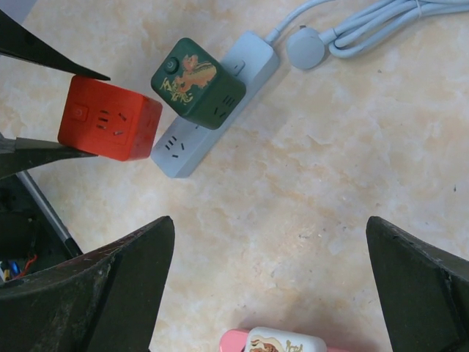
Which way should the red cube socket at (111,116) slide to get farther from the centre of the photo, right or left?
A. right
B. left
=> B
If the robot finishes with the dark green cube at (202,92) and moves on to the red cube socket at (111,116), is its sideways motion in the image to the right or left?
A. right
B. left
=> B
